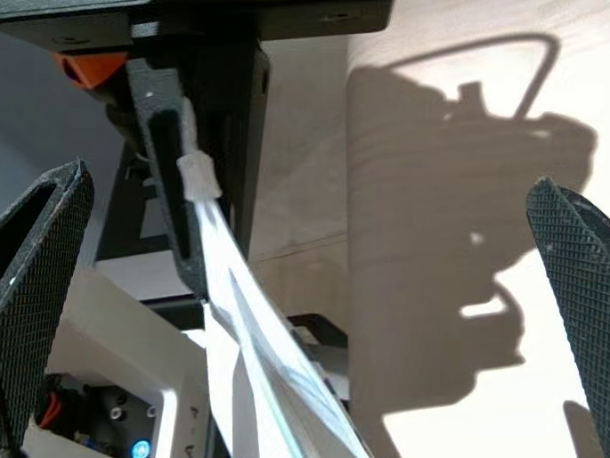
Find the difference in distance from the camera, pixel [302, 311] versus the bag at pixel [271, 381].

41.7 inches

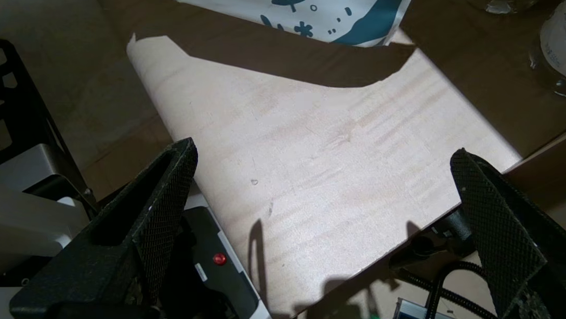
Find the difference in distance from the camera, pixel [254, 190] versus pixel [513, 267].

6.6 inches

